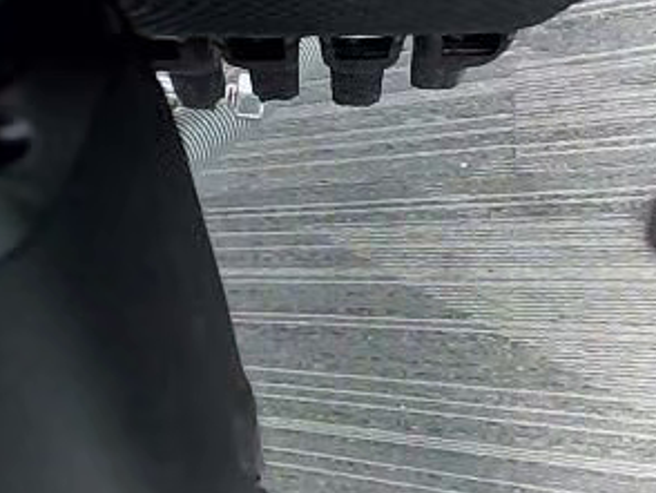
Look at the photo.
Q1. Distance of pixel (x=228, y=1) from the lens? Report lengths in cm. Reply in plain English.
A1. 6.9 centimetres.

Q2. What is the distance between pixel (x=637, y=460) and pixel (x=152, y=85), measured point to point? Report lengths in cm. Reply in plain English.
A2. ~59.2 centimetres

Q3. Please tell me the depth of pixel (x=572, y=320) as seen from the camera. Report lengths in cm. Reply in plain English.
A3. The depth is 57.0 centimetres.

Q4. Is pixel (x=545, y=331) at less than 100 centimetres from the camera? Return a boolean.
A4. True

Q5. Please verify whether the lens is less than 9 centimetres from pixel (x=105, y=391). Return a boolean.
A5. True

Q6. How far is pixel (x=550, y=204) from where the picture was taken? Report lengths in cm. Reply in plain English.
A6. It's 56.9 centimetres away.

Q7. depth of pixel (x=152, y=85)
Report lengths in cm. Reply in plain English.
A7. Somewhere near 6.5 centimetres.

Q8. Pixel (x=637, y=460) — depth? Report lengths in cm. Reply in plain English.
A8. Approximately 56.0 centimetres.

